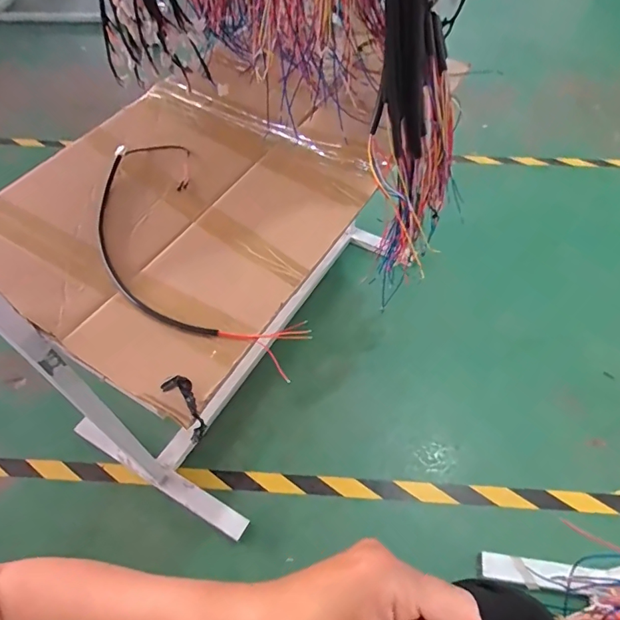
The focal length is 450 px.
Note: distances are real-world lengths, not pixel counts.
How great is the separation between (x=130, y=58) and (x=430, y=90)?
19.30 inches

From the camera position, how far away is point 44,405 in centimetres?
118.0

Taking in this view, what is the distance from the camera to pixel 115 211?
679 mm

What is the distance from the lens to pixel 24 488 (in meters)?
1.003

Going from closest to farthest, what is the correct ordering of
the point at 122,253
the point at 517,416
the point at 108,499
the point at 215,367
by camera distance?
the point at 215,367, the point at 122,253, the point at 108,499, the point at 517,416

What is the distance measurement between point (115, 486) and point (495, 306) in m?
1.015

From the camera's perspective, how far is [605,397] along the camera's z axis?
1.092 metres

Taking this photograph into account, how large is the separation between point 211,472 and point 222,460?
0.113 feet

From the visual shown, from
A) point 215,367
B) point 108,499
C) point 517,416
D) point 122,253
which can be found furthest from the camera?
point 517,416

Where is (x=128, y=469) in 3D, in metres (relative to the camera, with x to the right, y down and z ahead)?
(-0.409, 0.359, 1.026)

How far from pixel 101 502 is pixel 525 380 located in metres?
1.039

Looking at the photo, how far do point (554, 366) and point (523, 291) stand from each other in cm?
20.0

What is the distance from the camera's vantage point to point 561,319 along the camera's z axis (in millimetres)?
1153

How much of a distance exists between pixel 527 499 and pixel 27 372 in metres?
1.237

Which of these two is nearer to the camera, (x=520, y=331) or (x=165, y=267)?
(x=165, y=267)

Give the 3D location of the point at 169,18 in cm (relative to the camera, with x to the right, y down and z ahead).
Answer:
(-21.7, -44.9, 70.1)

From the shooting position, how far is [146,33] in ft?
2.295

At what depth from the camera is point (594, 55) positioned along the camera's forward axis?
1923 mm

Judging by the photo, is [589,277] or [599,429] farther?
[589,277]

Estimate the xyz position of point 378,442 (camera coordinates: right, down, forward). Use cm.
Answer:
(17.1, 32.8, 113.1)

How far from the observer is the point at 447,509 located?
1.002 m

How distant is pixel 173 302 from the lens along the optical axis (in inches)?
23.79

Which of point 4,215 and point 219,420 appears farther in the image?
point 219,420
